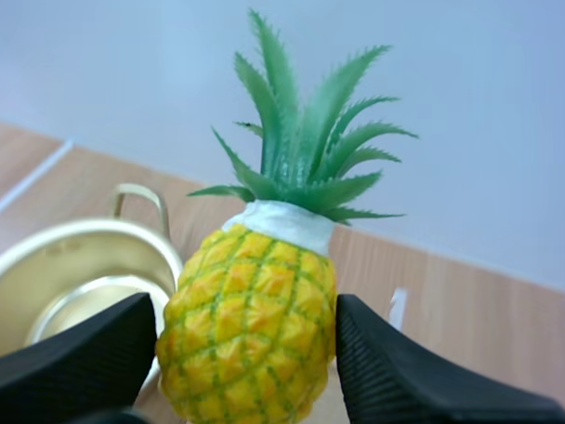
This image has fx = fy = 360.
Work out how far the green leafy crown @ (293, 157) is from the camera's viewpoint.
Around 0.113 m.
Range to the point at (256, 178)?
Around 0.118 m.
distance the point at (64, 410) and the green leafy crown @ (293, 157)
Around 0.085 m.
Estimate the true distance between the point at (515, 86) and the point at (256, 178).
Around 0.202 m.
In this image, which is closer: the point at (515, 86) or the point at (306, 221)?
The point at (306, 221).
